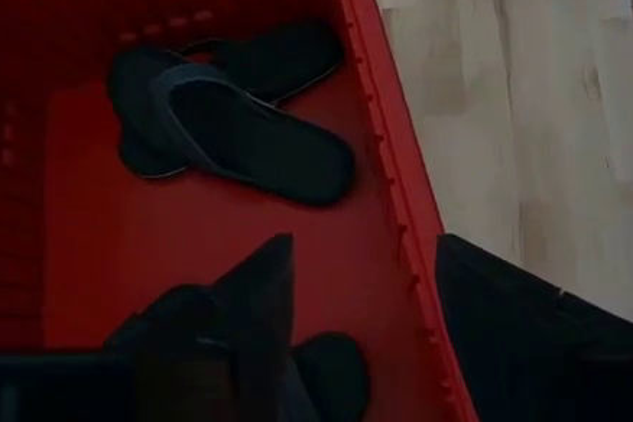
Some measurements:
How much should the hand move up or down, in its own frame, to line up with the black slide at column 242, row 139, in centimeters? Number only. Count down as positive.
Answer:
7.5
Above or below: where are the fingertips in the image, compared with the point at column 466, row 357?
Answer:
above
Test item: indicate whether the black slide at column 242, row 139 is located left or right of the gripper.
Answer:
left
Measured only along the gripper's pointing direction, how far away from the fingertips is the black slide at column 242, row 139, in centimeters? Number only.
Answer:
37.8
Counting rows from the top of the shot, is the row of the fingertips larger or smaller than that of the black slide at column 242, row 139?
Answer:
larger
